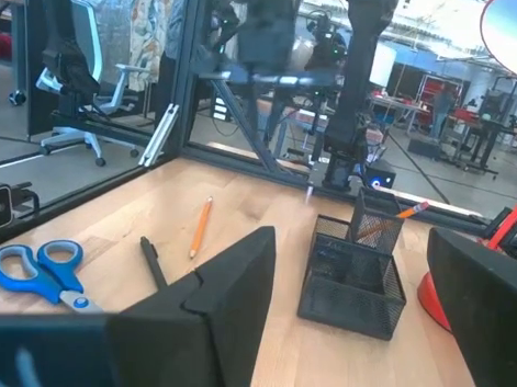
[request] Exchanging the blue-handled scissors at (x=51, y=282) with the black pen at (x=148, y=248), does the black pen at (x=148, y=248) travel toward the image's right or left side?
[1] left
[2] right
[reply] 1
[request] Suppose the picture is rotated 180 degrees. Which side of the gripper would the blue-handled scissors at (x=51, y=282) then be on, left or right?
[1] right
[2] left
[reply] 1
